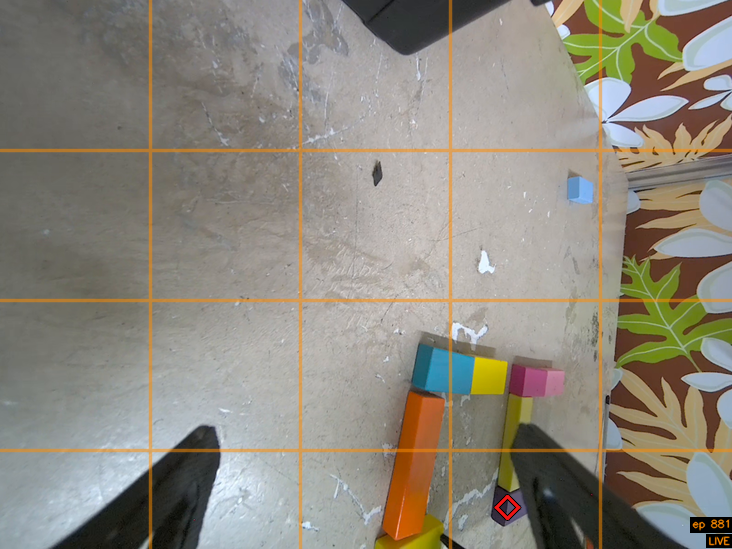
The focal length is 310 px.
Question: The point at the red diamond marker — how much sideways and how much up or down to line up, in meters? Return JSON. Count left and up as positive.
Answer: {"left_m": -0.138, "up_m": -0.252}

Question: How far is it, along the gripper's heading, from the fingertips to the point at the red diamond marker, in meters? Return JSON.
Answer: {"result_m": 0.113}

